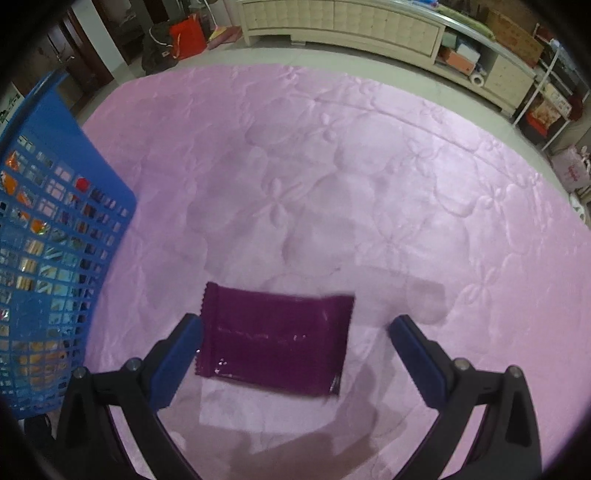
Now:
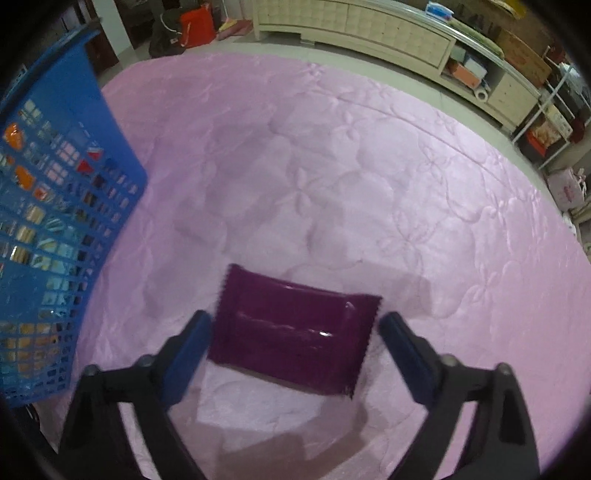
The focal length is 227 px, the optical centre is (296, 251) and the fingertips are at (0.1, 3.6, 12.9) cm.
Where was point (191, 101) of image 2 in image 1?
[174, 119]
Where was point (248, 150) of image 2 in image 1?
[226, 164]
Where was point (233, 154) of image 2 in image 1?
[212, 170]
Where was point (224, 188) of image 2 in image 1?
[205, 205]
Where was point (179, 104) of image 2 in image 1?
[164, 124]
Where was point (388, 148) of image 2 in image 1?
[368, 146]
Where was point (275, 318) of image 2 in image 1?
[253, 329]
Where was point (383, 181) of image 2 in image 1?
[363, 181]
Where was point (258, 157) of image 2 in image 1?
[235, 171]
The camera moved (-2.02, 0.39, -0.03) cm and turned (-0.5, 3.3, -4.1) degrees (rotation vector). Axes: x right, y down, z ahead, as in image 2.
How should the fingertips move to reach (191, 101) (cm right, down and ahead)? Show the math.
Same point in image 1: (174, 119)
Lens distortion: too large to triangulate
Depth ~ 16.5 cm
Right of the camera ~ -10.1 cm
Down from the camera ~ -14.4 cm
From the fingertips = (right, down, depth) - fingertips = (-10.1, -14.4, 16.5) - (0.1, 3.6, 12.9) = (-10.2, -18.0, 3.6) cm
If I closed now, would that point be between the fingertips? no
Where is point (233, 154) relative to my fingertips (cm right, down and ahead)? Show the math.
Same point in image 1: (212, 170)
Lens distortion: too large to triangulate
Depth ~ 14.3 cm
Right of the camera ~ -4.4 cm
Down from the camera ~ -6.7 cm
From the fingertips = (right, down, depth) - fingertips = (-4.4, -6.7, 14.3) - (0.1, 3.6, 12.9) = (-4.5, -10.3, 1.4) cm
If I closed now, would that point be between the fingertips? no
